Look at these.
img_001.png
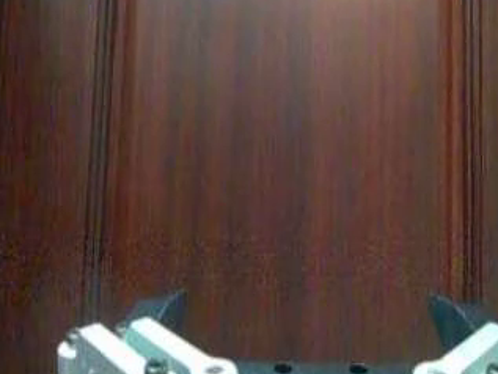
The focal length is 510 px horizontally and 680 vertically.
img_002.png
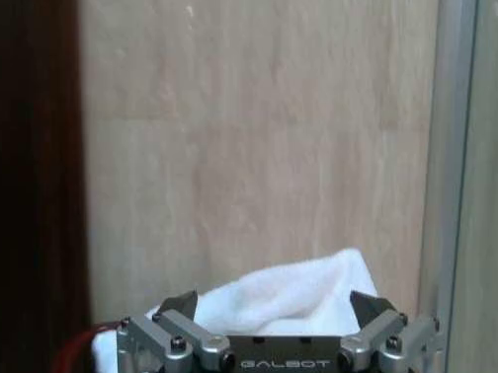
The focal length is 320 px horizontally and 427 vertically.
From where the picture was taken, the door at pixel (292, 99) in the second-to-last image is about 0.575 meters away.
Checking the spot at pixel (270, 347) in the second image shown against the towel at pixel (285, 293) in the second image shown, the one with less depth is the spot at pixel (270, 347) in the second image shown.
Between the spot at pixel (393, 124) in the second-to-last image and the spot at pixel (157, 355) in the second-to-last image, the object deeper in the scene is the spot at pixel (393, 124) in the second-to-last image.
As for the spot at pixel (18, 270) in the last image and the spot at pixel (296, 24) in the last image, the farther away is the spot at pixel (18, 270) in the last image.
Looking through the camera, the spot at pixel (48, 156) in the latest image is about 0.393 meters away.
